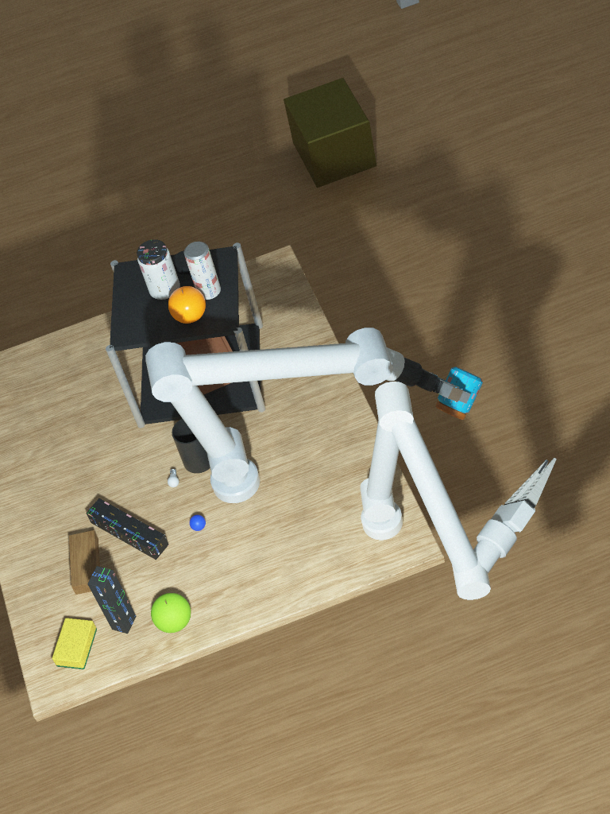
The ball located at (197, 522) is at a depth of 3.1 m.
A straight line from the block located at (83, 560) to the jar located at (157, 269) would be 0.6 m long.
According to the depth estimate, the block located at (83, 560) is 3.1 m from the camera.
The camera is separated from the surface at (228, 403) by 3.3 m.
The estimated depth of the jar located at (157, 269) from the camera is 3.1 m.
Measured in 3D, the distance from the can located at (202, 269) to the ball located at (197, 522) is 0.5 m.
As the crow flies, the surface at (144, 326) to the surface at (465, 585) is 0.9 m.
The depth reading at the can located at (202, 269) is 3.1 m.
